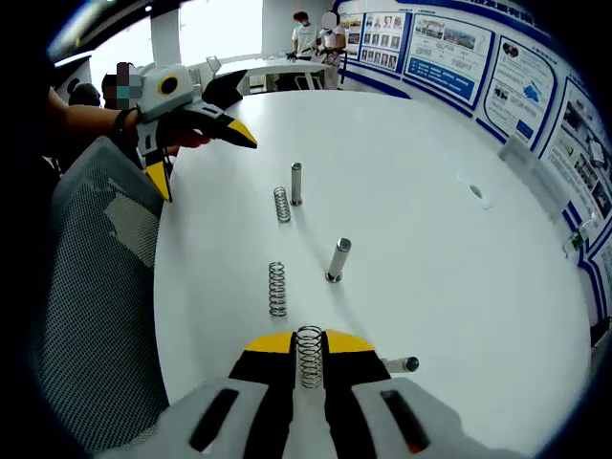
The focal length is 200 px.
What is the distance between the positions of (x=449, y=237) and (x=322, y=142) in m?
0.288

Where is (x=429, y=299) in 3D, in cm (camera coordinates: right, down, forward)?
(13.3, 7.1, 18.8)

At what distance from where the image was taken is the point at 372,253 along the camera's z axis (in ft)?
0.724

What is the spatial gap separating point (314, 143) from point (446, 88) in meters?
2.411

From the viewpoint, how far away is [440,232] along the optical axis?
0.810 ft

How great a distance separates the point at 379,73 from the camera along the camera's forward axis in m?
2.305

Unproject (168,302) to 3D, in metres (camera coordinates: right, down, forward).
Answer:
(-0.151, 0.072, 0.169)

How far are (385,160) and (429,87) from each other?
2.502 meters

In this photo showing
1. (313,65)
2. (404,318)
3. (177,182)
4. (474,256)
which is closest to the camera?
(404,318)

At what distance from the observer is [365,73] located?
257.8 centimetres

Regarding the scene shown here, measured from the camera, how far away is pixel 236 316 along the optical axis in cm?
17.1

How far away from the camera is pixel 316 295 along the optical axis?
0.623 ft

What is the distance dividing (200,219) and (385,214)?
0.248 metres

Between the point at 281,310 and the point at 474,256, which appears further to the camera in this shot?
the point at 474,256

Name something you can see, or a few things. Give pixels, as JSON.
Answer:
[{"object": "mesh chair", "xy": [96, 269]}]

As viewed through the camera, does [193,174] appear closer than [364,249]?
No

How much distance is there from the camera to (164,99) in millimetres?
155

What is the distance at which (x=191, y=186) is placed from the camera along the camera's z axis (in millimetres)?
275
